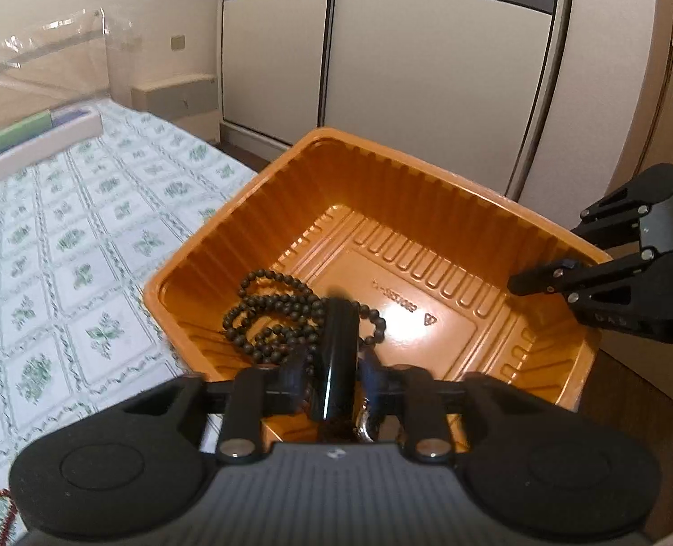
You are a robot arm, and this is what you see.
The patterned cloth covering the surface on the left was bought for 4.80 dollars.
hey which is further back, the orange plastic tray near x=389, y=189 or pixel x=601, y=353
Of the two, the orange plastic tray near x=389, y=189 and pixel x=601, y=353, the farther is pixel x=601, y=353.
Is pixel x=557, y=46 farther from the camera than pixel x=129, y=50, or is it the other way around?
Of pixel x=557, y=46 and pixel x=129, y=50, the more distant from the viewpoint is pixel x=129, y=50.
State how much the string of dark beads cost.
Can't tell from the photo
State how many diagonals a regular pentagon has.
A regular pentagon has five diagonals.
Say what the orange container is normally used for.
Holding or carrying small items
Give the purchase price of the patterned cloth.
The patterned cloth was bought for 4.80 dollars.
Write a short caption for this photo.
Robot gripper holding an orange plastic tray
